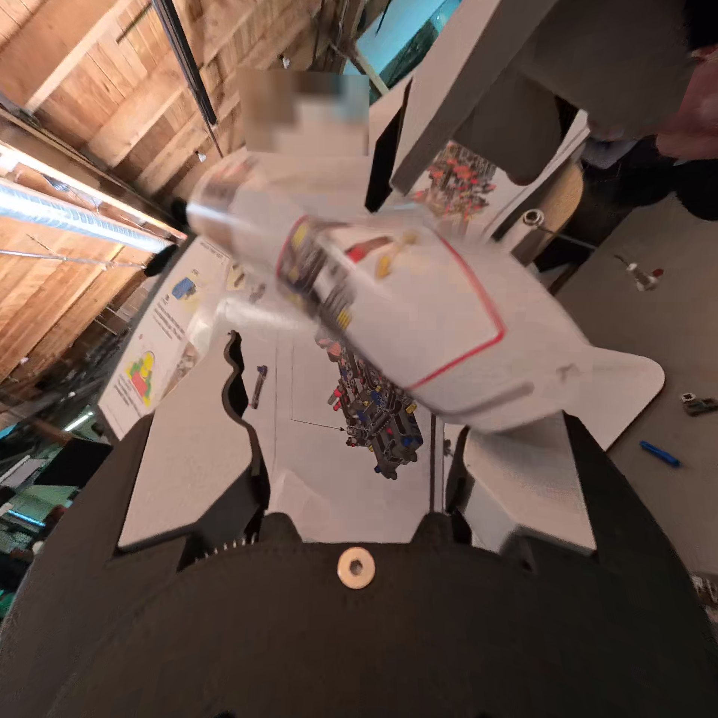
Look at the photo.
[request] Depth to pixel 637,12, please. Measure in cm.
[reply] 6.9
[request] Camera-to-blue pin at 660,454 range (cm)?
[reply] 21.4
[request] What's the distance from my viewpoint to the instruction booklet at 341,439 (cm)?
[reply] 19.3
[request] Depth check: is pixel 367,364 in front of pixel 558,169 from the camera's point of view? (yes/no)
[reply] yes
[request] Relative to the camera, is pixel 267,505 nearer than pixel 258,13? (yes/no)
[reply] yes
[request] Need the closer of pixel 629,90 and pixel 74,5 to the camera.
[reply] pixel 629,90
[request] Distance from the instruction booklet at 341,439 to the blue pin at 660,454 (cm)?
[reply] 22.7
